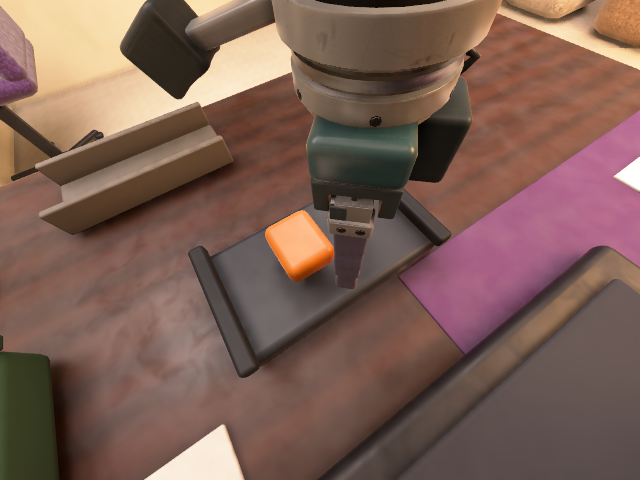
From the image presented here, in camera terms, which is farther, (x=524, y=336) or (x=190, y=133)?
(x=190, y=133)

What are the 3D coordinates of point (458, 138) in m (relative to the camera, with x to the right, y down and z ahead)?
(0.056, -0.041, 0.099)

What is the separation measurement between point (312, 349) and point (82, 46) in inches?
108.33

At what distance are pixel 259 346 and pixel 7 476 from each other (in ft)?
0.588

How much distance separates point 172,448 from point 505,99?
0.621m

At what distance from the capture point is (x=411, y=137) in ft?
0.275

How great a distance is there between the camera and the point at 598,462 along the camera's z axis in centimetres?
16.3

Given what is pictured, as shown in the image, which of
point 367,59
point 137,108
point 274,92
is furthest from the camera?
point 137,108

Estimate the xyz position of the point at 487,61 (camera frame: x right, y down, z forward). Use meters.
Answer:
(0.312, -0.333, 0.457)

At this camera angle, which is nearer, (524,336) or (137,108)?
(524,336)

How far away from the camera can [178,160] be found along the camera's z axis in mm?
308

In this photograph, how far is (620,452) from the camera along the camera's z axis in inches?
6.49

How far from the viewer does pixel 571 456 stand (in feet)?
0.542

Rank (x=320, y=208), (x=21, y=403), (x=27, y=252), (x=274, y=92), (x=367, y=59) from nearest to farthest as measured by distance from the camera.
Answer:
(x=367, y=59)
(x=320, y=208)
(x=21, y=403)
(x=27, y=252)
(x=274, y=92)

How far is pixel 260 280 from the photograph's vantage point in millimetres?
237

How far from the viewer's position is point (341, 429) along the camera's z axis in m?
0.206

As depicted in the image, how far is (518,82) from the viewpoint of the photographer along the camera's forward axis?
0.422m

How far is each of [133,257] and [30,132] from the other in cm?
173.0

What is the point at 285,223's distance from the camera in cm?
21.5

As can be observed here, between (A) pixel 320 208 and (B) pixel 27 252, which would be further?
(B) pixel 27 252

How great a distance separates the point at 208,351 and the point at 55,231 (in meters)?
0.274

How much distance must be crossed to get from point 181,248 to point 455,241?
32.4 cm

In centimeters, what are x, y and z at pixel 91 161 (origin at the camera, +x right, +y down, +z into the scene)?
(-31.3, -10.8, 33.5)
